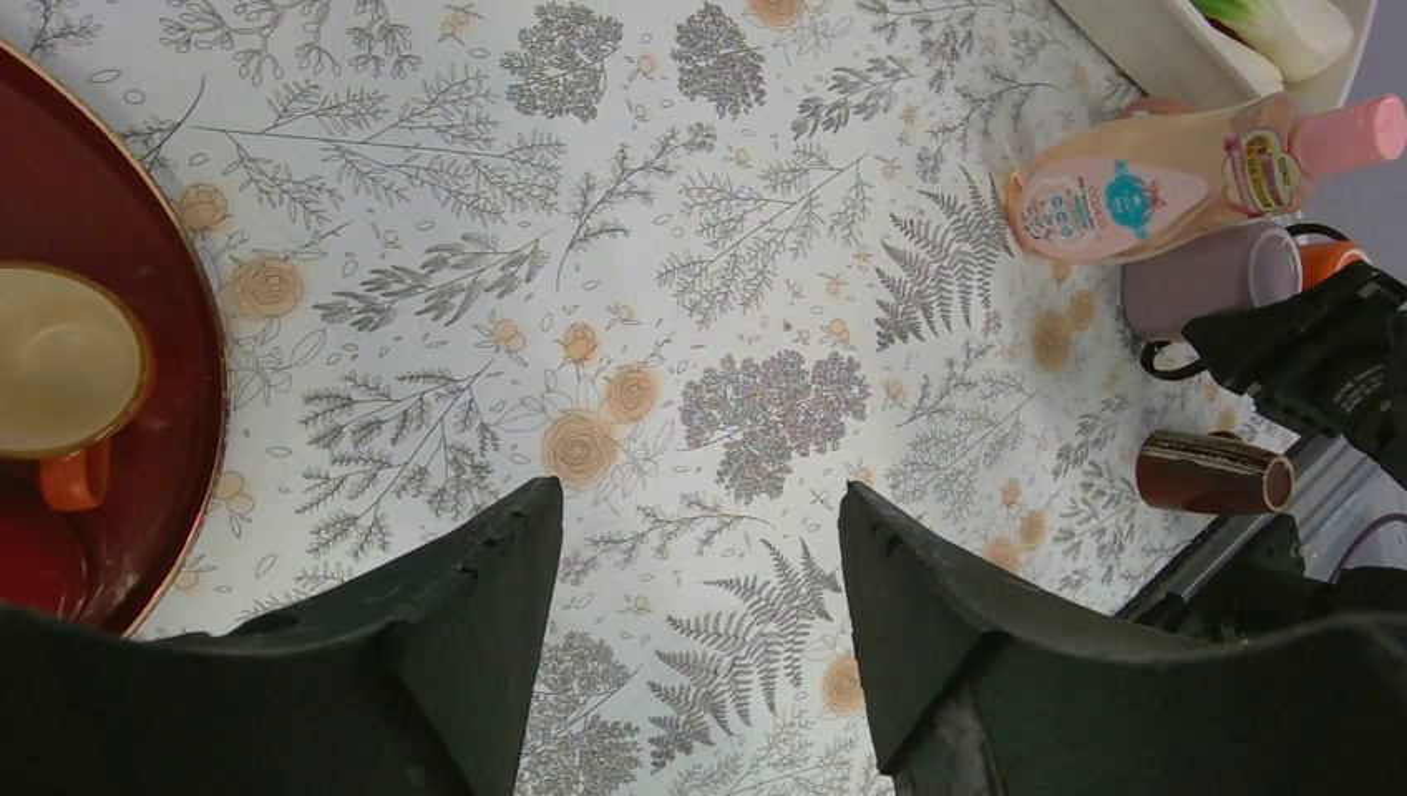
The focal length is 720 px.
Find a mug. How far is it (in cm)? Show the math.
Position in the image: (75, 349)
Edge pixels: (76, 274), (76, 509)
Size in pixels = 509 - 274 = 235 px
Real size: about 8.1 cm
Distance = focal length * real size / size in pixels = 720 * 8.1 / 235 = 24.8 cm
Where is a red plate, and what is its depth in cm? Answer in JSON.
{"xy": [90, 223], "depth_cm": 28.0}
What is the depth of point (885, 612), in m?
0.110
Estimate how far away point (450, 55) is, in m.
0.340
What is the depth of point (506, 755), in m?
0.111
